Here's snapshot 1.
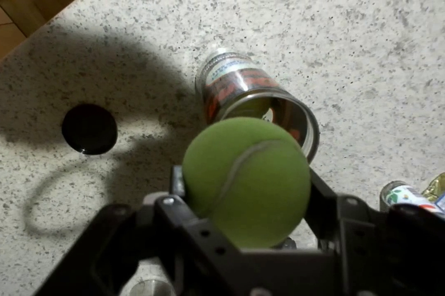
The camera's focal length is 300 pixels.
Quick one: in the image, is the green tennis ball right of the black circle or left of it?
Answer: right
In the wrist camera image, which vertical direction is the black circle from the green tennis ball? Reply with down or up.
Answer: up
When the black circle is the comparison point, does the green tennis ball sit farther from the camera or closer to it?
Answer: closer
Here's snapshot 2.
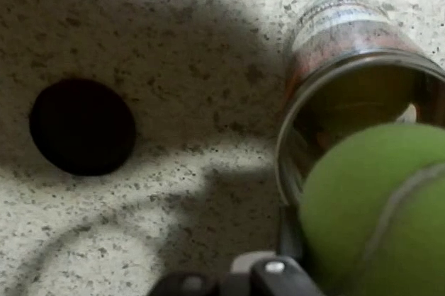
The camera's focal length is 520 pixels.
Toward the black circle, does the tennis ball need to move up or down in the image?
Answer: up
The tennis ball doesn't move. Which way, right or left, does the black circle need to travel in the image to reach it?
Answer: right
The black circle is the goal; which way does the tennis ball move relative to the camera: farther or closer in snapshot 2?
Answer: farther
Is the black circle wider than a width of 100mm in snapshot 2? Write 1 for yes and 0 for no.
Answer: 0
